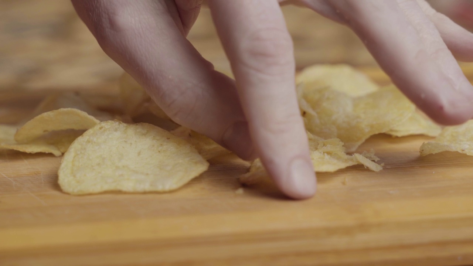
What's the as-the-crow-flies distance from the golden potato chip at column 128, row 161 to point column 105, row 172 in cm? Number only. 1.0
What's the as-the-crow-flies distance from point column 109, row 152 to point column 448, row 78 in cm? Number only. 12.2
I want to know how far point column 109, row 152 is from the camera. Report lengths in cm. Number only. 24.9
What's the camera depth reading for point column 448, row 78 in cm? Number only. 23.1
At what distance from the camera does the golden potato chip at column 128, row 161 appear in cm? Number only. 24.6
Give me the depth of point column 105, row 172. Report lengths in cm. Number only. 24.0
